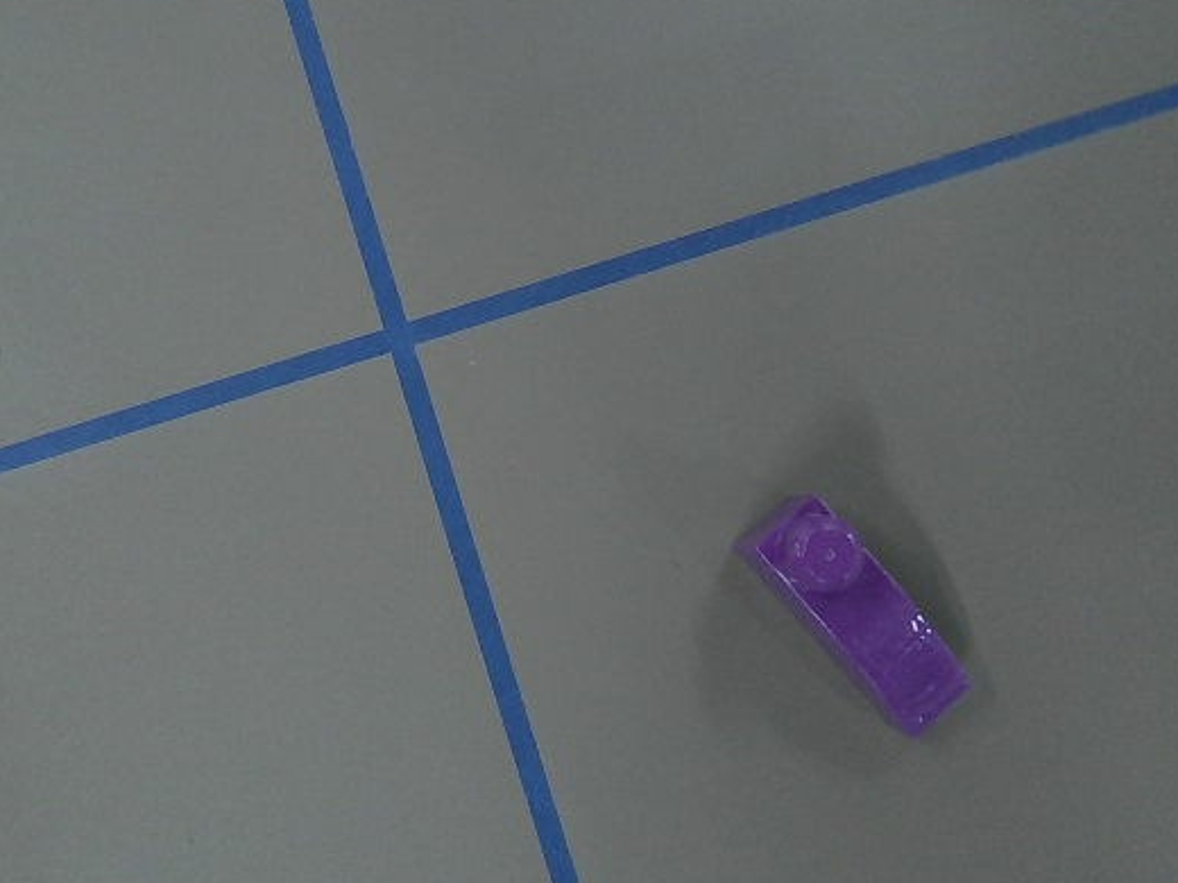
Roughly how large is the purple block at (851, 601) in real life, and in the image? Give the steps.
True size ~ 9.5 cm
Edge pixels: (772, 514), (947, 708)
Size in pixels = sqrt((947 - 772)**2 + (708 - 514)**2) = 261 px
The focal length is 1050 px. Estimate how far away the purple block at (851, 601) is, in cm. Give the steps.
Distance = focal length * true size / size in pixels = 1050 * 9.5 / 261 = 38.2 cm
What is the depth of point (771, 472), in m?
0.423
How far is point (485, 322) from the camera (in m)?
0.431
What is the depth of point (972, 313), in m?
0.429
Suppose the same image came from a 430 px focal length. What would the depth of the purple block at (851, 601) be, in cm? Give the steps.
Distance = focal length * true size / size in pixels = 430 * 9.5 / 261 = 15.7 cm
